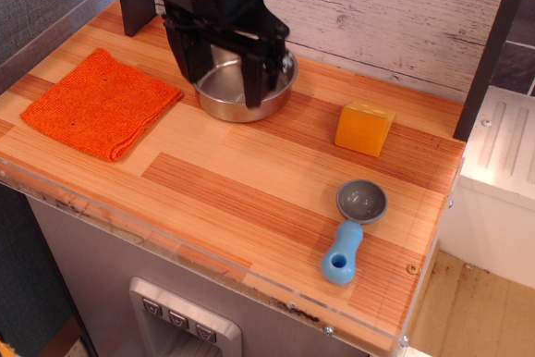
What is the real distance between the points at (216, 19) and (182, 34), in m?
0.038
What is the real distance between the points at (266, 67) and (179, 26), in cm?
6.9
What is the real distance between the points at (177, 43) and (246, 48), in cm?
5.4
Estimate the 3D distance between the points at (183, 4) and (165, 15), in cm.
2.9
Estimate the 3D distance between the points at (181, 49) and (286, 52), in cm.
8.0
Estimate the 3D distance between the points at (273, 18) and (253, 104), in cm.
6.3
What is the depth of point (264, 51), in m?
0.350
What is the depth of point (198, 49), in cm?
40.2
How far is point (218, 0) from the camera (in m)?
0.338
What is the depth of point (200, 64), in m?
0.412
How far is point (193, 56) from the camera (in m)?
0.401
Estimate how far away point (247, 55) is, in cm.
35.2
